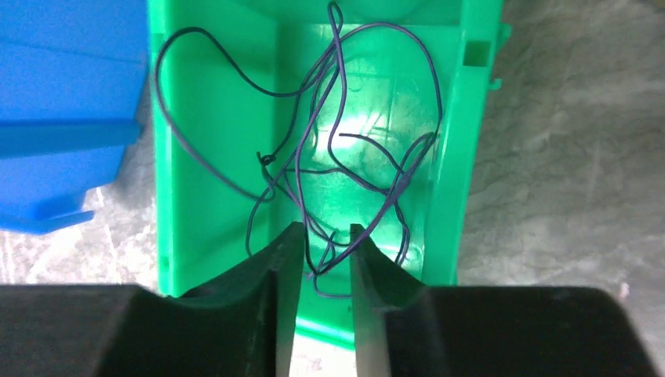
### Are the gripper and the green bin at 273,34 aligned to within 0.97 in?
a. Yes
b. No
b. No

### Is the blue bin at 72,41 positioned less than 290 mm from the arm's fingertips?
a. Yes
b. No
a. Yes

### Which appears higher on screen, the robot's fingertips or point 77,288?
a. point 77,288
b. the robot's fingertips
b. the robot's fingertips

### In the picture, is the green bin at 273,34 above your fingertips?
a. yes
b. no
a. yes

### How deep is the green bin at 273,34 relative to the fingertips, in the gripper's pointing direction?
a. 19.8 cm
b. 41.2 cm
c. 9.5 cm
c. 9.5 cm

